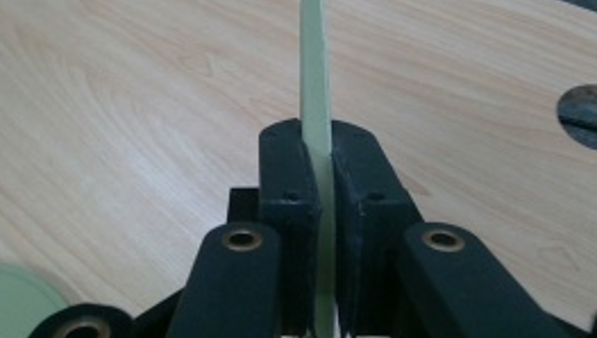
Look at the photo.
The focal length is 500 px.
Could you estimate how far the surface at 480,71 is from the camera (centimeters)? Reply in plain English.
It's about 33.5cm away.
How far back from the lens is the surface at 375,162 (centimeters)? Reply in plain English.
9.1cm from the camera.
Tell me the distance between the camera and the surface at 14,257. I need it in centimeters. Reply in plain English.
Estimated at 29.8cm.
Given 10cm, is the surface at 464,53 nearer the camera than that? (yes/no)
No
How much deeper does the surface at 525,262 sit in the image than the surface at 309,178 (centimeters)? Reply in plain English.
Around 19.0cm deeper.
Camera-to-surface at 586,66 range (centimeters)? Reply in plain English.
I'd estimate 33.0cm.
